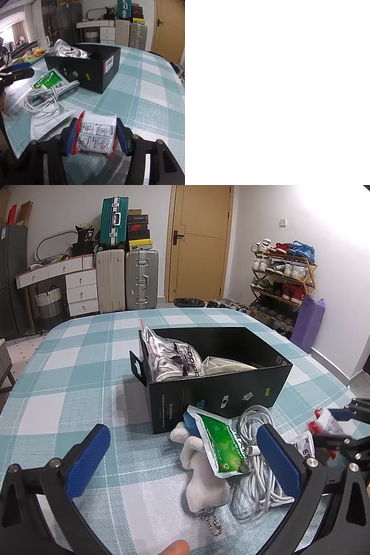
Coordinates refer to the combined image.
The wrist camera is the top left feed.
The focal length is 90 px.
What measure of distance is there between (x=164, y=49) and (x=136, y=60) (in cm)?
218.6

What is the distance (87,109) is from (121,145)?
95 mm

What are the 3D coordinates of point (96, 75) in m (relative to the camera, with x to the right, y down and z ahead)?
(0.007, -0.031, 0.159)

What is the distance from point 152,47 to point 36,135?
2.511m

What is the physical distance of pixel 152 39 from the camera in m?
1.472

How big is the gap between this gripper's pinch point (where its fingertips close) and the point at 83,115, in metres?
0.027

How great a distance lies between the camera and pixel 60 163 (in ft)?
0.140

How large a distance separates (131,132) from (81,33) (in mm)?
2499

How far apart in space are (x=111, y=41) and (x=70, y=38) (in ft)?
3.702

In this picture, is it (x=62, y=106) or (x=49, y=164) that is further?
(x=62, y=106)

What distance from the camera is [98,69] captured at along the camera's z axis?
0.147 meters

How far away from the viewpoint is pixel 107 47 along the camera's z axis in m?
0.221

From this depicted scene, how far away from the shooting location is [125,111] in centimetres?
14.8

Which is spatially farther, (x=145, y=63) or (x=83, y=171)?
(x=145, y=63)

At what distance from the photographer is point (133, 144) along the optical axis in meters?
0.063

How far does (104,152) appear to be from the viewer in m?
0.084

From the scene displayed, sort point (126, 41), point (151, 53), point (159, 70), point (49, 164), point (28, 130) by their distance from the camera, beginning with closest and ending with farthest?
point (49, 164), point (28, 130), point (159, 70), point (151, 53), point (126, 41)

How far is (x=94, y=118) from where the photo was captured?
10.8cm

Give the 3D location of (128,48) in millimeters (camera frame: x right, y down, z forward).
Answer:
(218, -276, 460)

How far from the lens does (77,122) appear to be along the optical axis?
107 mm

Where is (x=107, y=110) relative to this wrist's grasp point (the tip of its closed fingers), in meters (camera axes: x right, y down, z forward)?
(0.020, -0.013, 0.027)

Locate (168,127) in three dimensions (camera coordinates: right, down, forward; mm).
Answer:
(144, 63, 109)

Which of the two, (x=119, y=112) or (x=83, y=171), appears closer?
(x=83, y=171)

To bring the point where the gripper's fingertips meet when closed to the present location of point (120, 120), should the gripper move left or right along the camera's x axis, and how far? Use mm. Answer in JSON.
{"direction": "right", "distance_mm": 29}

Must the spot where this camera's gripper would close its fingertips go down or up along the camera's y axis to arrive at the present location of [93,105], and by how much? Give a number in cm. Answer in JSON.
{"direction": "up", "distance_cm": 2.1}

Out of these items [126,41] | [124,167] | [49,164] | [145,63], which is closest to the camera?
[49,164]

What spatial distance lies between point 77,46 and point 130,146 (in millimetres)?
301
